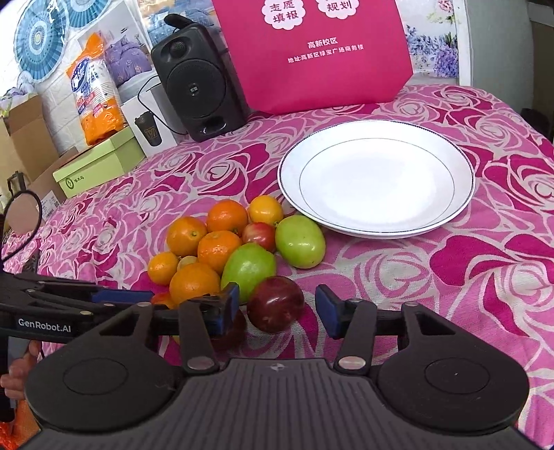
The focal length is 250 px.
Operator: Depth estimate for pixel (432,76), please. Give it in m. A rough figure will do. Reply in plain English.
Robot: Close to 0.43 m.
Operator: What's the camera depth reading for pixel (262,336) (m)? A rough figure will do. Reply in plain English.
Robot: 0.16 m from the camera.
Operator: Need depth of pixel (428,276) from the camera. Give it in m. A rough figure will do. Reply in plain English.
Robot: Maybe 0.16 m.
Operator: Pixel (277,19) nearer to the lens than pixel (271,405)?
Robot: No
